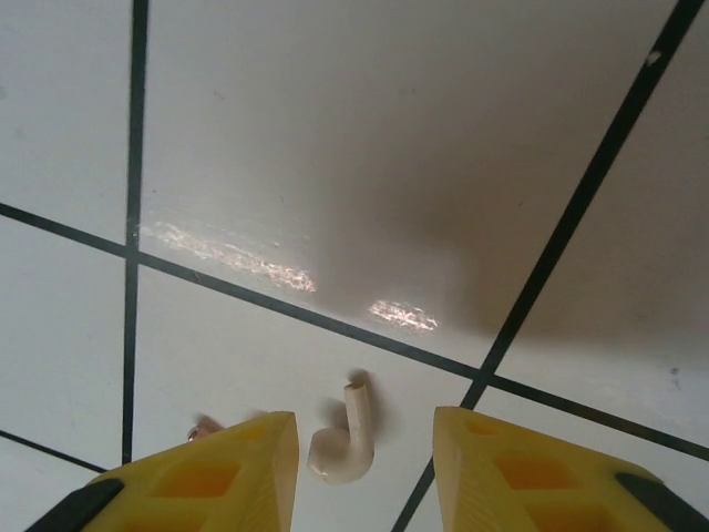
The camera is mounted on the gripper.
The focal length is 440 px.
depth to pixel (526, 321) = 105mm.
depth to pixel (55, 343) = 140mm.
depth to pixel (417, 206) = 98mm.
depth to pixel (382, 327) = 113mm.
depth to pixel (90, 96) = 101mm.
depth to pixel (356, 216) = 101mm.
